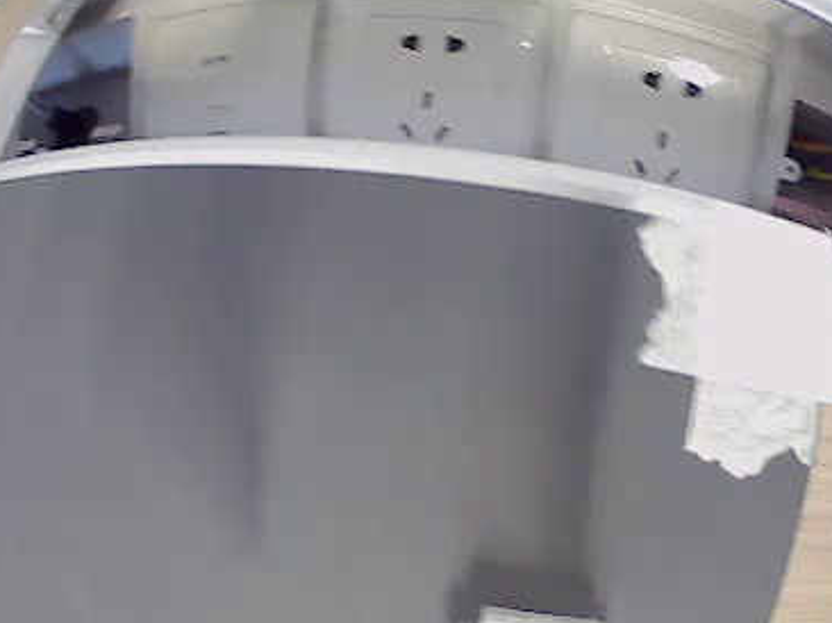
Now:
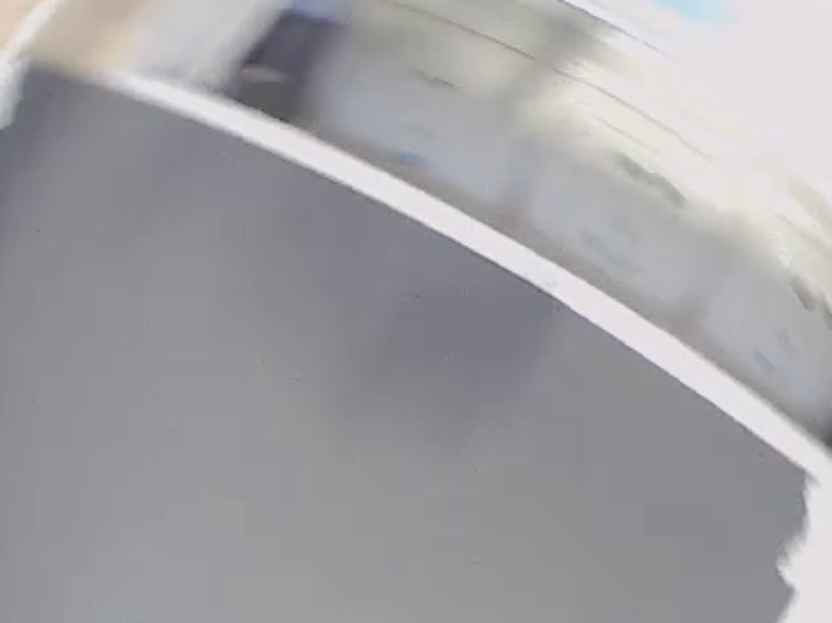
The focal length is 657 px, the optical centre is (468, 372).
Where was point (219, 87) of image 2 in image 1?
[17, 145]
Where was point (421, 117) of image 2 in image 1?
[223, 91]
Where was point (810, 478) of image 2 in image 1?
[646, 219]
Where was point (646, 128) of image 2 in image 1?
[417, 0]
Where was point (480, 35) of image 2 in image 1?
[246, 2]
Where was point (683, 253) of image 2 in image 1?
[505, 94]
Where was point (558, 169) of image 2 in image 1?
[351, 74]
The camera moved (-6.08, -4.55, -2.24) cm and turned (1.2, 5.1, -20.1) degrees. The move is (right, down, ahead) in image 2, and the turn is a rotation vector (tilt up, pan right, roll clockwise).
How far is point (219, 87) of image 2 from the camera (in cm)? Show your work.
Same point in image 1: (17, 145)
Lens distortion: too large to triangulate
Depth by eye ≈ 15.4 cm
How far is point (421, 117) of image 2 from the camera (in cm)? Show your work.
Same point in image 1: (223, 91)
Lens distortion: too large to triangulate
Depth by eye ≈ 25.5 cm
